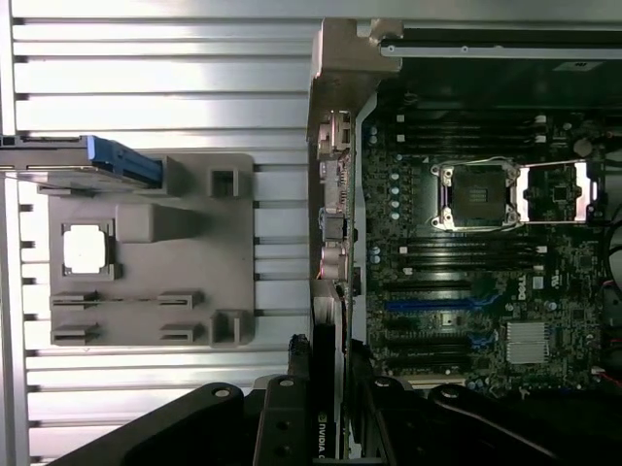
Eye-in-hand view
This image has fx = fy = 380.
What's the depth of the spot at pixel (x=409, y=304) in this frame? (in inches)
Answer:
16.0 inches
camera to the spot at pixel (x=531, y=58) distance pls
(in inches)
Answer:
10.2 inches
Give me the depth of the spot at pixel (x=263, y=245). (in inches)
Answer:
16.6 inches
